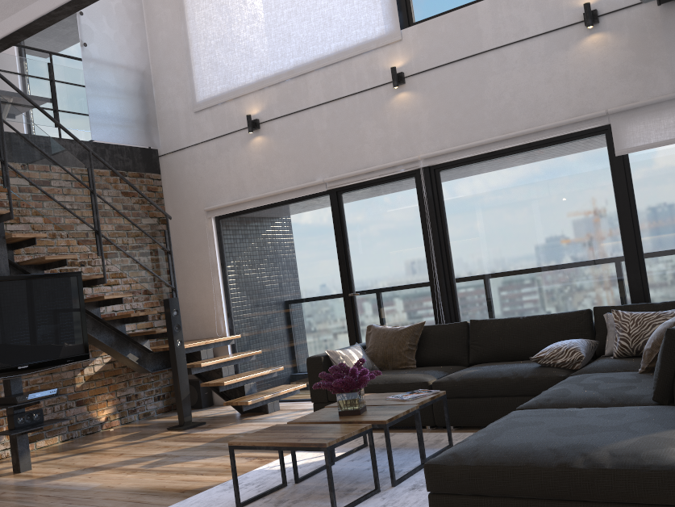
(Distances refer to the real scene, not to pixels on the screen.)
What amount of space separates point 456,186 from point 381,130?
0.89 metres

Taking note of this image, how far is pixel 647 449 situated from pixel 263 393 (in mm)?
4772

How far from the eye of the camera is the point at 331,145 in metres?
6.89

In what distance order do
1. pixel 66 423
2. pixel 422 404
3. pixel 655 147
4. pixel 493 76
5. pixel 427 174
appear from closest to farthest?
pixel 422 404 → pixel 655 147 → pixel 493 76 → pixel 427 174 → pixel 66 423

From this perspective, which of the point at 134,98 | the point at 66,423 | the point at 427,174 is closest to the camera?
the point at 427,174

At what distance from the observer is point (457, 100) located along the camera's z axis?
6144mm

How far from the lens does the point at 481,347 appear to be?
5.51 meters

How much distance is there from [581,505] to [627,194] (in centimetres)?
352

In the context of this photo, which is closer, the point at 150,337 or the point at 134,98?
the point at 150,337

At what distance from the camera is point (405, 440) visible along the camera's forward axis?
480 cm

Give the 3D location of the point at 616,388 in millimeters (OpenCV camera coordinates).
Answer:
(1428, 691, 3647)

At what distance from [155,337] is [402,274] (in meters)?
2.49

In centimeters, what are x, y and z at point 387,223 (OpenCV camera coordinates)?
(47, -28, 667)

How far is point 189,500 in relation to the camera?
403 cm

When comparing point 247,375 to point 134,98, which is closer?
point 247,375

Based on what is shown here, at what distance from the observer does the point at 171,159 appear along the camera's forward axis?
319 inches

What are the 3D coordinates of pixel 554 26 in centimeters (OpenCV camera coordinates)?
(172, -180, 566)

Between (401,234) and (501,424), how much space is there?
139 inches

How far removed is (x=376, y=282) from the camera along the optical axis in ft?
22.2

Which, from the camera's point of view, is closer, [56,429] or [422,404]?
[422,404]

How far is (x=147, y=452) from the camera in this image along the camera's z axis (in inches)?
223

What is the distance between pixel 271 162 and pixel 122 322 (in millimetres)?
2150

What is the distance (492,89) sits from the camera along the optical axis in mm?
5968
